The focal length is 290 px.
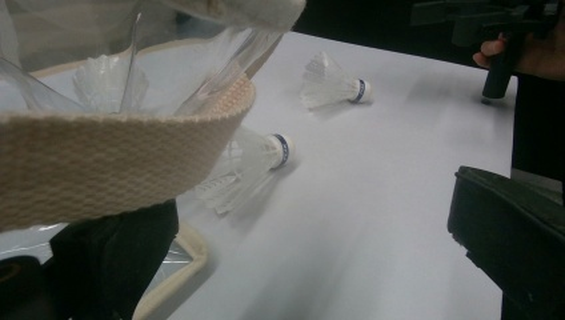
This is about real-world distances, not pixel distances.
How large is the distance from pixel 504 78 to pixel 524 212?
36.6cm

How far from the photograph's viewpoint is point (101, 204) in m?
0.060

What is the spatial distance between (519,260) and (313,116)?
25.9 centimetres

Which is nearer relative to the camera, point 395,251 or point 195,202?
point 395,251

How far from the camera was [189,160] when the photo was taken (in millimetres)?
74

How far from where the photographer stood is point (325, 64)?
0.298 metres

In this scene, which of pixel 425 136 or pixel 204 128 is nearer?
pixel 204 128

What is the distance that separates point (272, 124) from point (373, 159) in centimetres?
10.6

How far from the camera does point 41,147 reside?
4.7 centimetres

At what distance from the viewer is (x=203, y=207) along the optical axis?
0.195 meters

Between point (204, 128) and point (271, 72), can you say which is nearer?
point (204, 128)

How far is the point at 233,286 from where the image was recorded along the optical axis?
151 mm

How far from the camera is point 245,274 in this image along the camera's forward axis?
6.19 inches

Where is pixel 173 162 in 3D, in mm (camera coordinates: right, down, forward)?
(-26, 0, 70)

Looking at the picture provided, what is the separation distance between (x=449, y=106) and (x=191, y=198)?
0.326m

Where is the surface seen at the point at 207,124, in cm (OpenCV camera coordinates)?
(-1.9, -0.9, 7.2)

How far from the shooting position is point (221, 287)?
0.493ft

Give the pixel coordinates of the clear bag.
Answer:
(100, 154)
